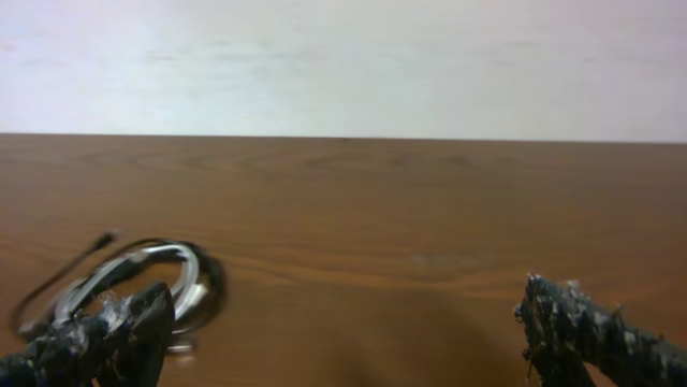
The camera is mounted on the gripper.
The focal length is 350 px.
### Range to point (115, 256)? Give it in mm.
about 375mm

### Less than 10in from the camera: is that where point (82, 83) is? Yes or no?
no

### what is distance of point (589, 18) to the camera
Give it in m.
about 0.485m

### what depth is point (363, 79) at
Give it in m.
about 0.568m

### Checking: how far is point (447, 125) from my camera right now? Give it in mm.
about 589mm

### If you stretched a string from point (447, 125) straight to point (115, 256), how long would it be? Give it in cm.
about 51.0cm

